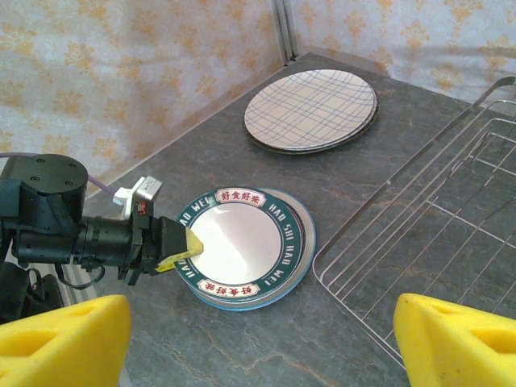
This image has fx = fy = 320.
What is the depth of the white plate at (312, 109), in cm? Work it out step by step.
Actual size ≈ 25.4 cm
Edges: (247, 130), (373, 90)
Size in pixels = √((373 − 247)² + (130 − 90)²) = 132 px
Depth = focal length × actual size ÷ size in pixels = 320 × 25.4 ÷ 132 = 61.6 cm
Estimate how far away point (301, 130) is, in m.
0.59
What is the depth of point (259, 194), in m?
0.49
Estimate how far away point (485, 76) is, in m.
0.52
